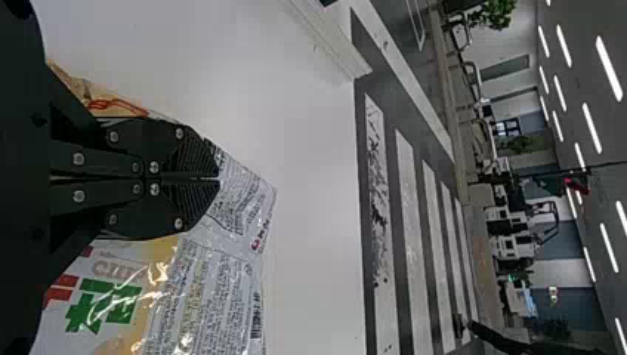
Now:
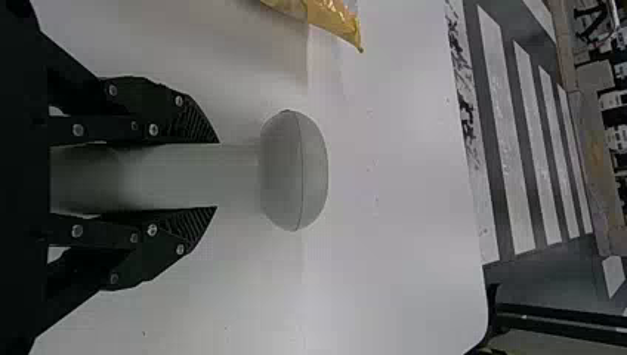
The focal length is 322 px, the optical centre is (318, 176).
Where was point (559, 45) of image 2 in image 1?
[456, 165]
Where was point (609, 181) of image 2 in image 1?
[493, 283]
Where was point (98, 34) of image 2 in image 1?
out of view
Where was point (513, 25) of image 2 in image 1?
[422, 146]
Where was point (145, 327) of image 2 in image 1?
out of view
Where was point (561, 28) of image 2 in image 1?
[458, 152]
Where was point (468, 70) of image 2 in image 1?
[384, 186]
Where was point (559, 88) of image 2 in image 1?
[456, 201]
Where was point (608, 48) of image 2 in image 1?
[490, 172]
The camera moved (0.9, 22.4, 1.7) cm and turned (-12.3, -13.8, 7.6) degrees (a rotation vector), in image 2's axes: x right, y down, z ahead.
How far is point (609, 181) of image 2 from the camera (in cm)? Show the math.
Match in image 1: (493, 283)
Lens distortion: small
Without the rotation = (493, 283) rotated by (12.3, 13.8, -7.6) degrees = (610, 190)
Shift in y = 190 − 181 = 9 px, too small to triangulate
Estimated depth ≈ 561.6 cm
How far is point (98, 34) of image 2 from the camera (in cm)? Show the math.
Match in image 1: out of view, so can't triangulate
Estimated depth ≈ 17.5 cm
